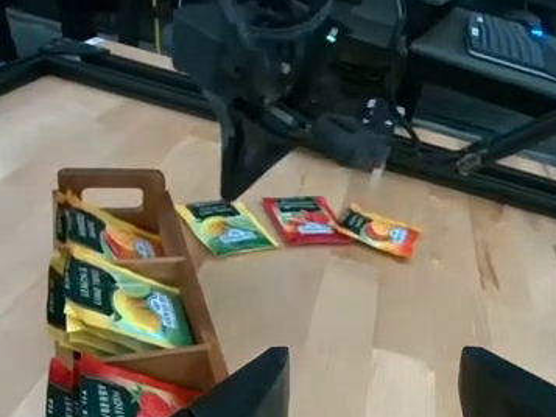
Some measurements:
Input: From the jaws, how far left or right is the narrow wooden tray at (125, 293) (mm)?
Output: 116 left
Input: How far does the hand have to reach forward to get level with the narrow wooden tray at (125, 293) (mm)?
Output: 163
